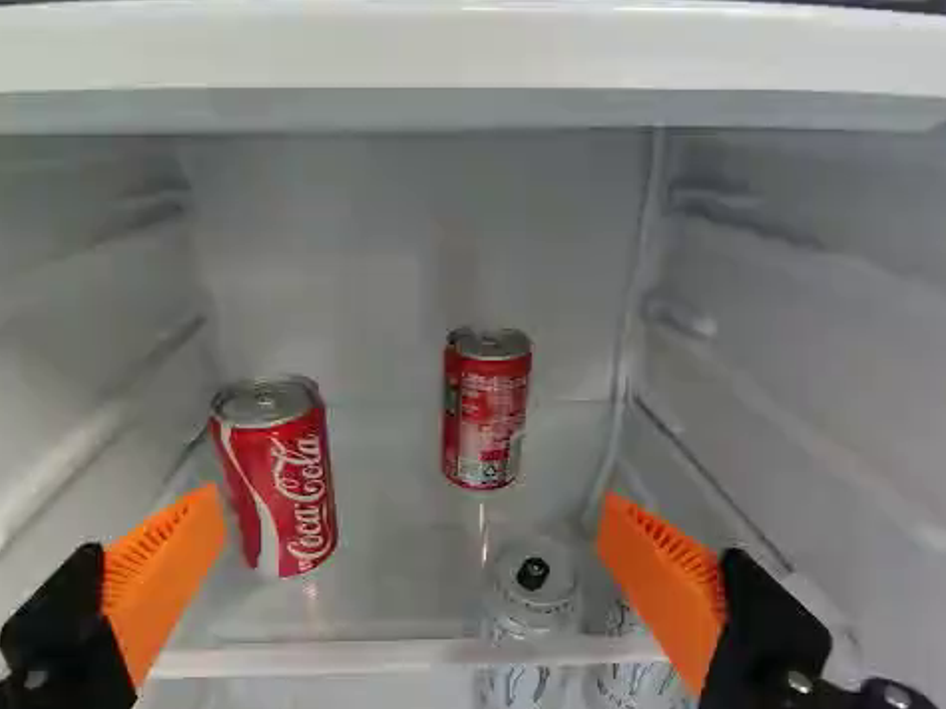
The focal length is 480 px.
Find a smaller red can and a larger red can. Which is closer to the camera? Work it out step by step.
Smaller red can: pixel (488, 409), depth ≈ 30.1 cm
Larger red can: pixel (275, 480), depth ≈ 23.9 cm
Compare the depths: 23.9 < 30.1
Closer: larger red can
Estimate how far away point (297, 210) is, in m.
0.376
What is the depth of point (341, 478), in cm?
48.2
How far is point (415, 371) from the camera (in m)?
0.441
